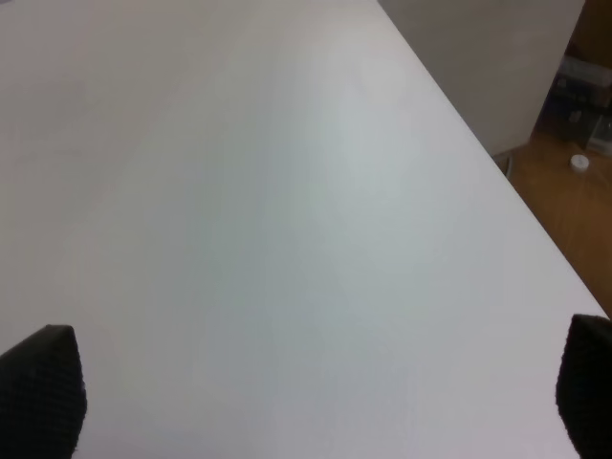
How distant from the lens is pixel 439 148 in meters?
0.46

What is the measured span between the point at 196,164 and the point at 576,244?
1.21 m

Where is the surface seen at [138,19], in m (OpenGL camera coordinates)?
(-0.164, 0.203, -0.566)

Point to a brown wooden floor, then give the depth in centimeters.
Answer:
(564, 225), 144.2 centimeters

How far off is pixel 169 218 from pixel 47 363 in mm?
321

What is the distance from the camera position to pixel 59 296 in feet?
1.25

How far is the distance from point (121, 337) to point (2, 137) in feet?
0.71

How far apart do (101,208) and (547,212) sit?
1.28m

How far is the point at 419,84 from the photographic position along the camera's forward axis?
19.92 inches

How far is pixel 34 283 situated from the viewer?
38.7 centimetres

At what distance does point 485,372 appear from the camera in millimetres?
350

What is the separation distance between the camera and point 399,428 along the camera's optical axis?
330mm

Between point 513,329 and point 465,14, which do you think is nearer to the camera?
point 513,329

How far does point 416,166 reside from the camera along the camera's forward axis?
0.45 meters

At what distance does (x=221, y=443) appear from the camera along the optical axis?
324 mm

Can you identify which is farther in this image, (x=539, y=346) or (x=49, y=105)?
(x=49, y=105)

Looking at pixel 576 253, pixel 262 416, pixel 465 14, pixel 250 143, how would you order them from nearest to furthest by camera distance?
1. pixel 262 416
2. pixel 250 143
3. pixel 465 14
4. pixel 576 253

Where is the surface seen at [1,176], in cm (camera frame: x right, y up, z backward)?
(-23.1, 4.0, -44.3)
